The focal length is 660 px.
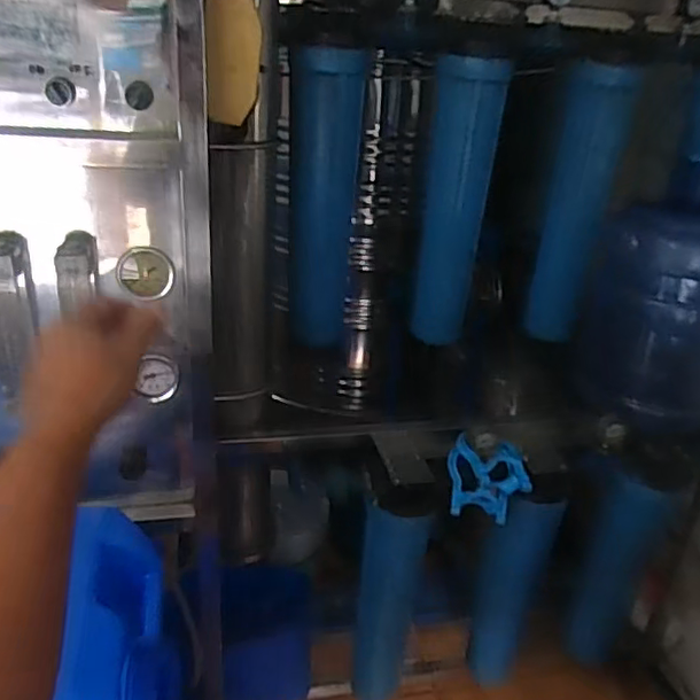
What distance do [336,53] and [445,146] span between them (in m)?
0.258

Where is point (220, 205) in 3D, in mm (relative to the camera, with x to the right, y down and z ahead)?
(-198, -221, 1017)

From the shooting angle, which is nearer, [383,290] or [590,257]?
[590,257]

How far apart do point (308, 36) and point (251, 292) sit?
1.415 feet

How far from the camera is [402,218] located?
2242 millimetres

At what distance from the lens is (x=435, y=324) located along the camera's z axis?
131.2cm

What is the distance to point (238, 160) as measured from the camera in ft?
3.280

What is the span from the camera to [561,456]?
49.29 inches

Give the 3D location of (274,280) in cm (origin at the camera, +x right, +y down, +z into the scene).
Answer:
(-17.8, -16.4, 156.9)

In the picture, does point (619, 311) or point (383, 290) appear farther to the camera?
point (383, 290)

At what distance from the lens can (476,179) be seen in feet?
3.988

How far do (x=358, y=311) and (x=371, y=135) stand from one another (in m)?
0.603

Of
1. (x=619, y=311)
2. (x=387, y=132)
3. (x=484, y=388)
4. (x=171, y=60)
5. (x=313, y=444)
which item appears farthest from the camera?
(x=387, y=132)

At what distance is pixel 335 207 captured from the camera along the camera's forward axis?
3.896 feet

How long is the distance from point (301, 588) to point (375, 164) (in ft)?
4.402

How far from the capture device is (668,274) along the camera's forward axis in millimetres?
1190

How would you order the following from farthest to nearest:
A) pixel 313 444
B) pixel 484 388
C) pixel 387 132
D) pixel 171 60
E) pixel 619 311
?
pixel 387 132 → pixel 484 388 → pixel 619 311 → pixel 313 444 → pixel 171 60

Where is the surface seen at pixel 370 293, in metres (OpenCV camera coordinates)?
(0.071, -0.202, 2.351)

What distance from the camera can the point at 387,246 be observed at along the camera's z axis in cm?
228.3

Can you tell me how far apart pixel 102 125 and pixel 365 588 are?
90.9 centimetres

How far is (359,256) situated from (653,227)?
4.134 feet

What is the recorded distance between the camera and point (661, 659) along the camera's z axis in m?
1.872
